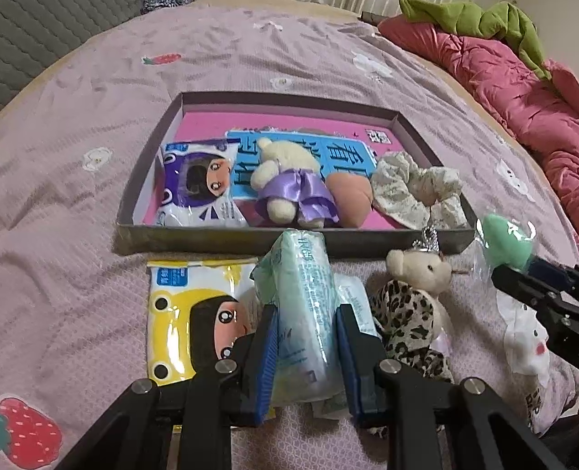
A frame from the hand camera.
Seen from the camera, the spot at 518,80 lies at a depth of 57 cm.
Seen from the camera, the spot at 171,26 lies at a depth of 52 cm.
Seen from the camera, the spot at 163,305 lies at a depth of 16 cm.
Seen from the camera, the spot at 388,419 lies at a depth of 6 cm.
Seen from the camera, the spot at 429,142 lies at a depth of 36 cm.
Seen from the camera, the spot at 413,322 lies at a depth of 15 cm.
